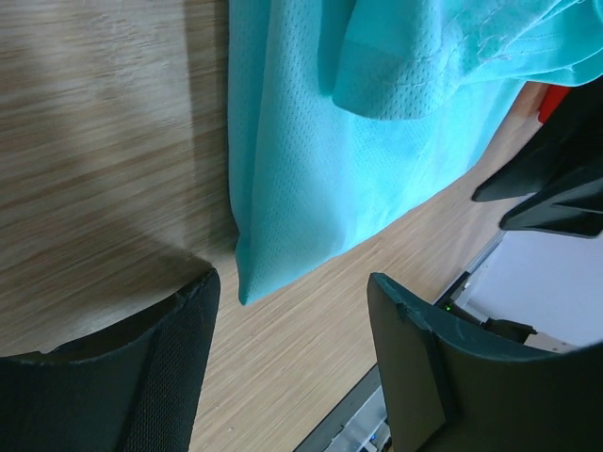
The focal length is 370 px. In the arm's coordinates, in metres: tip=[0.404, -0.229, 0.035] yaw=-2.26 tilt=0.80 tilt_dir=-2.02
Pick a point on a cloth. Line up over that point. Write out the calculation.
Cloth: at (365, 104)
Spot straight below the gripper: (287, 268)
Gap right in the image ≈ 0.015 m
Gap up in the image ≈ 0.070 m
Image right, in the arm's axes = (cos(yaw), sin(yaw)) = (cos(-2.26), sin(-2.26)) = (-0.636, -0.772)
Image up, in the arm's axes = (-sin(yaw), cos(yaw)) = (0.772, -0.636)
Move = gap right × image right + gap up × image up = 0.015 × (-0.636, -0.772) + 0.070 × (0.772, -0.636) = (0.045, -0.056) m
New position = tip + move = (0.404, -0.229) + (0.045, -0.056) = (0.449, -0.285) m
Length of the move = √(0.045² + (-0.056)²) = 0.072 m
Already lined up (within 0.02 m)? 0.072 ≥ 0.02, so no
